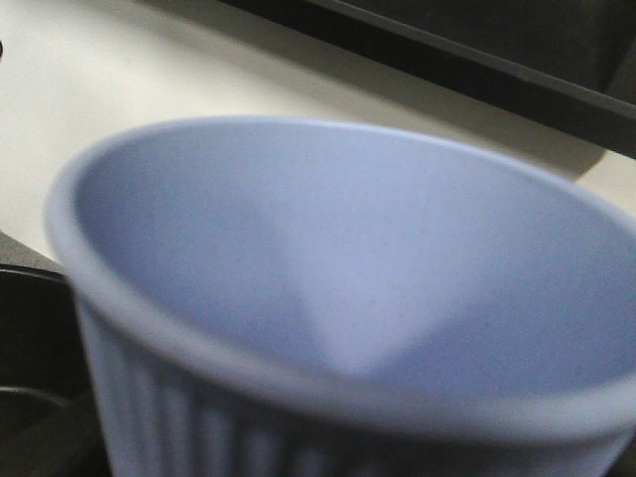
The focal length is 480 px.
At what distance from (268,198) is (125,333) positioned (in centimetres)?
6.4

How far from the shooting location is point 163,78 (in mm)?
412

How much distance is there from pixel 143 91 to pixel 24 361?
23.9 cm

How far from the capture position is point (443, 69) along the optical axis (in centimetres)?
28.2

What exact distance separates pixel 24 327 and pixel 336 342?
0.23m

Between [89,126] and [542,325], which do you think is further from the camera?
[89,126]

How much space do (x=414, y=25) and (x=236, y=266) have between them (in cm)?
23.3

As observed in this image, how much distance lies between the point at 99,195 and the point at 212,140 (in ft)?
0.11

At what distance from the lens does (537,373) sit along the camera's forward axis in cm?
8.6

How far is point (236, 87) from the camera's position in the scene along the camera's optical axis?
0.39 metres

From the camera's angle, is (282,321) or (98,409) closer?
(98,409)

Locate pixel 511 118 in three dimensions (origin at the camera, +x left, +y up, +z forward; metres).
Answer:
(-0.129, 0.075, 0.334)

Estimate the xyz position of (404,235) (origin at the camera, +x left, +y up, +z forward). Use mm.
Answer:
(-19, -2, 114)

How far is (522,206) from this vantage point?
98mm

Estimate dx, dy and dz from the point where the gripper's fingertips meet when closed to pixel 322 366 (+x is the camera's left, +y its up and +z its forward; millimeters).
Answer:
(1, -4, 7)

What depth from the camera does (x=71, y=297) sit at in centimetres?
26.2

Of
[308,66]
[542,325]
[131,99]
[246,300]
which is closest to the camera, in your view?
[542,325]

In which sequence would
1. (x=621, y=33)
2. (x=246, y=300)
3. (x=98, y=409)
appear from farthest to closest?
(x=621, y=33), (x=246, y=300), (x=98, y=409)

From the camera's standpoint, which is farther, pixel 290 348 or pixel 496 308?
pixel 290 348

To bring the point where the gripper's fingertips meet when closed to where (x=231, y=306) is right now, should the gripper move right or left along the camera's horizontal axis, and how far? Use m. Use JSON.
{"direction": "left", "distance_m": 0.021}

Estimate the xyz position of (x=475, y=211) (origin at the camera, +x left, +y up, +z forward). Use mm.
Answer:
(-33, 4, 104)

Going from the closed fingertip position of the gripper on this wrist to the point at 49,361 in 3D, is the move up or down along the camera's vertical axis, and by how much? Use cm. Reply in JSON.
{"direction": "down", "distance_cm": 4.5}

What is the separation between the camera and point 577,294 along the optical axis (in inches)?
3.42

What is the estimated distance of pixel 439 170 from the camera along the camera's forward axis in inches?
4.28

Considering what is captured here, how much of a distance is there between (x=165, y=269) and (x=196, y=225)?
0.041 feet

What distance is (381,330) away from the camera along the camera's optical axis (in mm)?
120

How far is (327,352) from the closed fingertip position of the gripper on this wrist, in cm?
0.7
